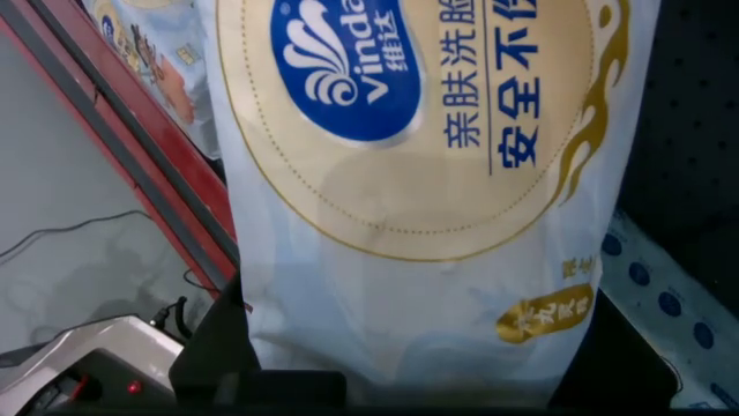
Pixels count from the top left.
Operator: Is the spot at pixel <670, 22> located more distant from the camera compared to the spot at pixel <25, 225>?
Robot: Nope.
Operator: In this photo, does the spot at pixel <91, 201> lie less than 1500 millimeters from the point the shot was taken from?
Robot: Yep.
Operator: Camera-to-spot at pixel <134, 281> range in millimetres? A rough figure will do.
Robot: ~1121 millimeters.
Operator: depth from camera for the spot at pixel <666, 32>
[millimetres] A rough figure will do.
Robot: ~297 millimeters.
